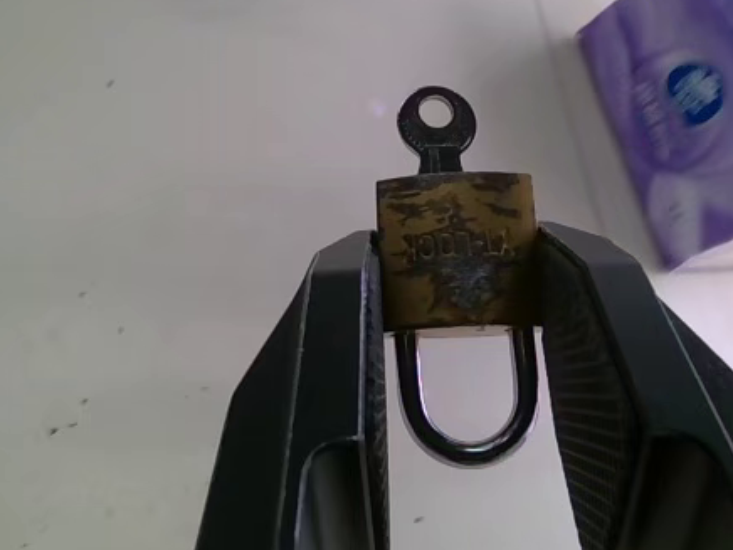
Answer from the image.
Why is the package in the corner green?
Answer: The package in the corner is purple, not green.
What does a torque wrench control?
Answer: How tightly a bolt is turned
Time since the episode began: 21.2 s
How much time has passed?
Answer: 21.2 seconds
the key near 434,130 further than 0.2 m from cam
True or false?
Answer: false
Give me the range from the camera to the brass padlock near 454,254. [m]
Answer: 0.094 m
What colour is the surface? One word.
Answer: White
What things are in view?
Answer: Padlock, key, purple package, gripper jaws
